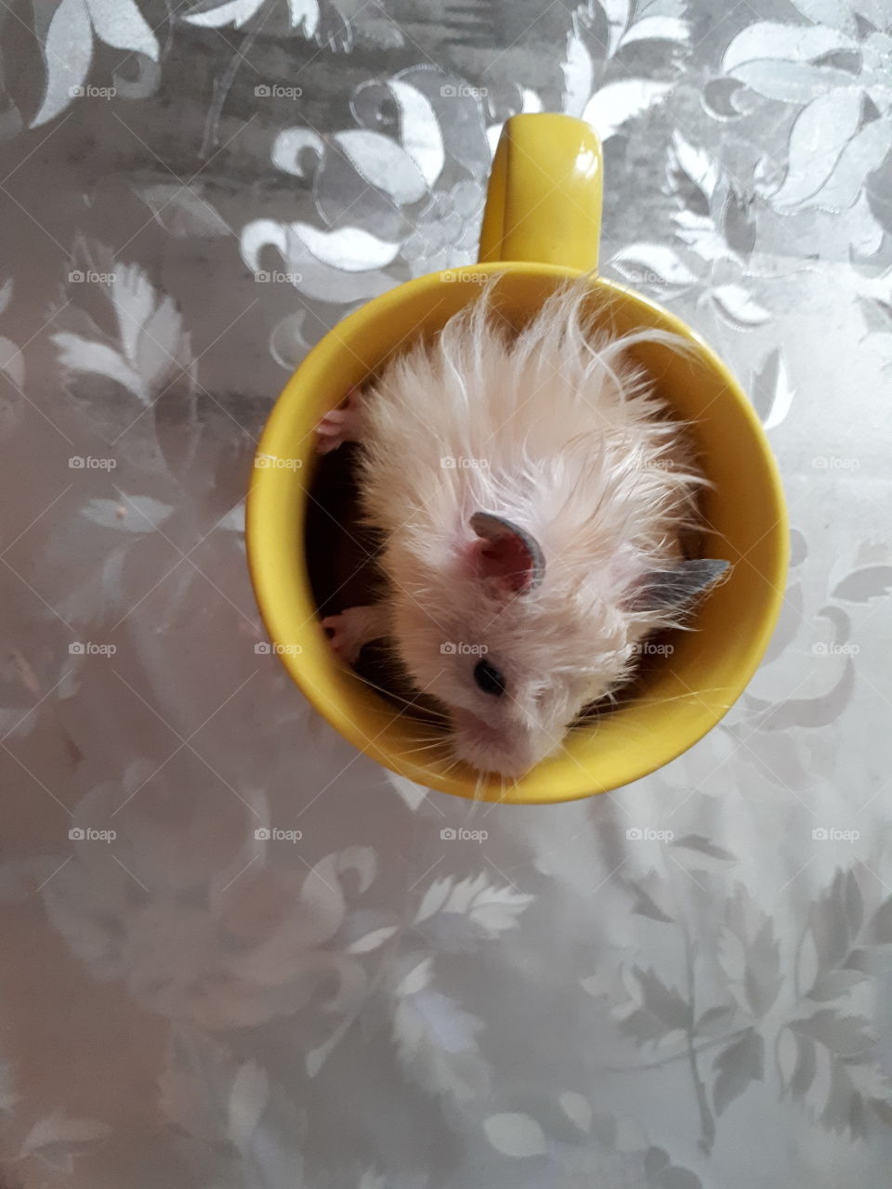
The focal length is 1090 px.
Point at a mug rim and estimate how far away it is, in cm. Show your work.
Pixel: (340, 712)
Edge pixels: (264, 432), (759, 660)
Span in the image = √((759 - 264)² + (660 - 432)²) = 545 px
Physical span ≈ 9.2 cm
Distance from the camera = focal length · physical span / span in the image = 1090 · 9.2 / 545 = 18.4 cm
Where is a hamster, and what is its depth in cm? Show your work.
Pixel: (520, 520)
Edge pixels: (491, 284), (517, 773)
Span in the image = √((517 - 491)² + (773 - 284)²) = 490 px
Physical span ≈ 8.9 cm
Distance from the camera = focal length · physical span / span in the image = 1090 · 8.9 / 490 = 19.8 cm
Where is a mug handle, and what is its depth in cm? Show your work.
Pixel: (544, 193)
Edge pixels: (538, 263), (552, 114)
Span in the image = √((552 - 538)² + (263 - 114)²) = 150 px
Physical span ≈ 2.5 cm
Distance from the camera = focal length · physical span / span in the image = 1090 · 2.5 / 150 = 18.2 cm
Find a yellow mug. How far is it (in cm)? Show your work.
Pixel: (693, 385)
Edge pixels: (508, 124), (565, 799)
Span in the image = √((565 - 508)² + (799 - 124)²) = 677 px
Physical span ≈ 11.7 cm
Distance from the camera = focal length · physical span / span in the image = 1090 · 11.7 / 677 = 18.8 cm
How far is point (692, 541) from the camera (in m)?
0.216
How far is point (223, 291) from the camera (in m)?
0.247
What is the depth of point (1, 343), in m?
0.247
